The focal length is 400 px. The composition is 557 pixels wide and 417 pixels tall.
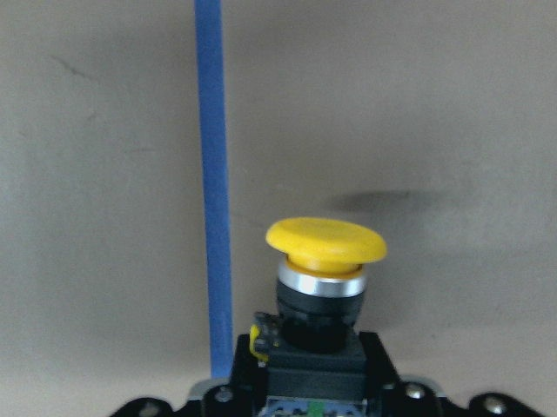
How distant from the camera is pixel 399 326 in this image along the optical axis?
182mm

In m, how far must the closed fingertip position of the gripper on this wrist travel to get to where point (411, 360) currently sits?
0.06

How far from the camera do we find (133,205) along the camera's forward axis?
162 mm

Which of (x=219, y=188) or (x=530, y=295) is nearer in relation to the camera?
(x=219, y=188)

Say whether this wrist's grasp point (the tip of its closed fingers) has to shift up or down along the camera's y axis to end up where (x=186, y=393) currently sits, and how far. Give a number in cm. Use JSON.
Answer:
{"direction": "down", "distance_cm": 2.4}

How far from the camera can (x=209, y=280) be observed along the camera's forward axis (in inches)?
6.69

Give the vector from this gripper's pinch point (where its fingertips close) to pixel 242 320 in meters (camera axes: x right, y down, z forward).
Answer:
(-0.029, -0.010, 0.014)

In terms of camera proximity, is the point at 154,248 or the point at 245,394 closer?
the point at 245,394

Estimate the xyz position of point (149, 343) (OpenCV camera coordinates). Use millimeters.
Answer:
(-57, 58, 173)

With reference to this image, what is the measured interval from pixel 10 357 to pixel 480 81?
0.23 metres

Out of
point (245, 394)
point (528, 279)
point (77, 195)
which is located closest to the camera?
point (245, 394)

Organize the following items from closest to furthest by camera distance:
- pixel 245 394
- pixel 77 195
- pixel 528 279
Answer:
pixel 245 394, pixel 77 195, pixel 528 279

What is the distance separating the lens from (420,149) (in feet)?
0.55

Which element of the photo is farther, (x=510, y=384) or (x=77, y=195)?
(x=510, y=384)

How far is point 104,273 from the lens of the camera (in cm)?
16.5

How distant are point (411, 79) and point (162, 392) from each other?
0.17 meters

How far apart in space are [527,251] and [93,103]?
0.20 metres

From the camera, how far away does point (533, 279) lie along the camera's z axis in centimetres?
18.4

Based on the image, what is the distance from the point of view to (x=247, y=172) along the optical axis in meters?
0.16

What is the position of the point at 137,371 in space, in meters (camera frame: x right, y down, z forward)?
(-0.063, 0.071, 0.174)

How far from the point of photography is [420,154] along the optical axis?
0.17 m

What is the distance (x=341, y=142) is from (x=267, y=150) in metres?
0.03

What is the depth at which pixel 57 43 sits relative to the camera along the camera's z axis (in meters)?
0.15

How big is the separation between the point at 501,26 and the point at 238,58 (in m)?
0.11

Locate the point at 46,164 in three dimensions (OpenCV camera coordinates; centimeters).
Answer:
(-9.2, -1.7, 15.6)

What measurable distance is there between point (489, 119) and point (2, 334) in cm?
22.3

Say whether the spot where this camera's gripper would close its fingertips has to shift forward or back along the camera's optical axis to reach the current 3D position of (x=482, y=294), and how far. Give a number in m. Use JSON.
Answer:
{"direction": "forward", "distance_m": 0.023}
